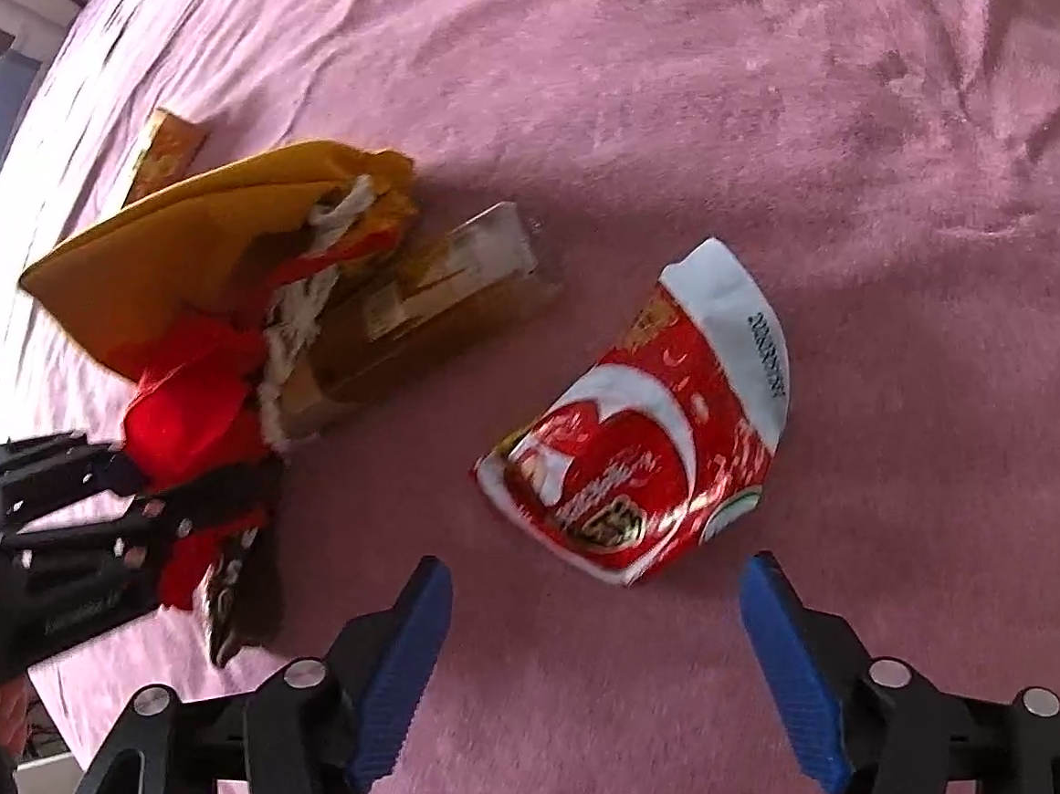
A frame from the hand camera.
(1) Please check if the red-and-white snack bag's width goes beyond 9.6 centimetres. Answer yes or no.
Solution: no
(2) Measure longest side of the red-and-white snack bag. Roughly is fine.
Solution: I'd say 8 centimetres.
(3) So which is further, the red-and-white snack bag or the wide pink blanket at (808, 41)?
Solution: It's the wide pink blanket.
